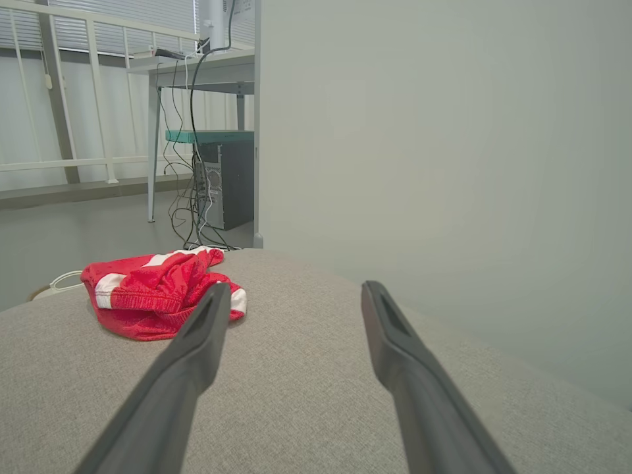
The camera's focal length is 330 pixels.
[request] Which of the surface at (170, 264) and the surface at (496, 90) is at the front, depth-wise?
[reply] The surface at (170, 264).
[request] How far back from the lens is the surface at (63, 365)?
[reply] 27.2 cm.
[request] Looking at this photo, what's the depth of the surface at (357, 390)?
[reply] 26.6 cm.
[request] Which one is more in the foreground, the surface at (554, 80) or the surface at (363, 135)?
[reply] The surface at (554, 80).
